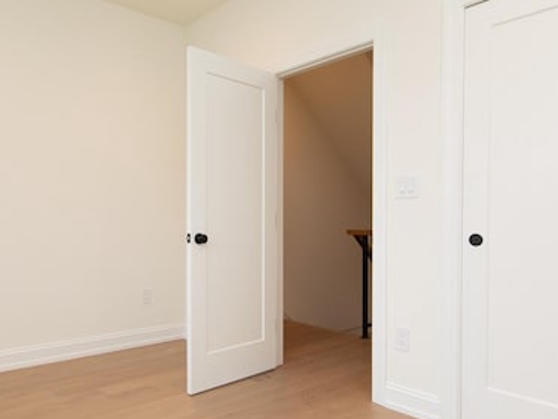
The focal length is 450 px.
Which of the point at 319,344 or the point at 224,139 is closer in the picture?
the point at 224,139

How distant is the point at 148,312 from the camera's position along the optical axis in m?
3.51

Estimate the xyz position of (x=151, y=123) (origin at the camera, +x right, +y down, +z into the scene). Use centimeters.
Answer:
(-106, -70, 361)

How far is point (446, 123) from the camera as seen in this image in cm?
226

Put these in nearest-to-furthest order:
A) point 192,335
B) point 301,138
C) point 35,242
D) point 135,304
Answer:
point 192,335, point 35,242, point 135,304, point 301,138

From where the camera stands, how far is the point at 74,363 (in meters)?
2.90

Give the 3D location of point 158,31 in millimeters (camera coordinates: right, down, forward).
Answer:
(-1018, -1468, 3691)

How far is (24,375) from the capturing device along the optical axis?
103 inches

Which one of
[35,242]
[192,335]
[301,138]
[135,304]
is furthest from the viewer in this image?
[301,138]

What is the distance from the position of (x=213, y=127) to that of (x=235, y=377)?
1519 mm

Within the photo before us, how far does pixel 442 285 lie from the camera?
2.24 metres

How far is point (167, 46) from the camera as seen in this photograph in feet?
12.3

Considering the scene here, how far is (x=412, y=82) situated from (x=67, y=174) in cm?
233

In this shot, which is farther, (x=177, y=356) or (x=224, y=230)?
(x=177, y=356)

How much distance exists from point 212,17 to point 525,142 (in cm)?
253

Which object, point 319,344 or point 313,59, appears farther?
point 319,344

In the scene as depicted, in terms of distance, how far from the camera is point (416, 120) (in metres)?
2.38

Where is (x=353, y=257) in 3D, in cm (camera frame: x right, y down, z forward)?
(83, 58, 537)

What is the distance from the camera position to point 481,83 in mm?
2195

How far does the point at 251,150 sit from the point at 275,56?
67 cm

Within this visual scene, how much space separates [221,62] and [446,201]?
1.48 m

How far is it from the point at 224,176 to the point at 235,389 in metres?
1.27

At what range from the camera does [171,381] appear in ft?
8.61
